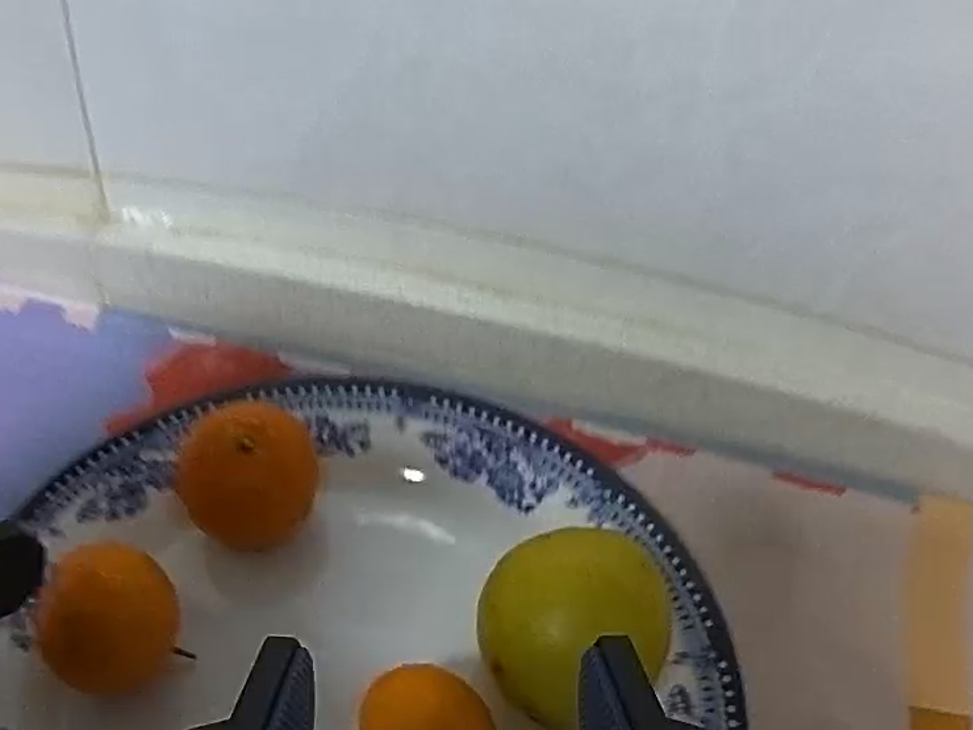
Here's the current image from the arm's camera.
If crop_x is updated from the green fruit seen at <568, 588>'s center x to the little orange seen at <247, 457>'s center x, does the crop move toward the left or right?
(A) right
(B) left
B
A point further along the ray from the little orange seen at <247, 457> past the green fruit seen at <568, 588> lies on which side of the green fruit seen at <568, 588>, right or left?
(A) left
(B) right
B
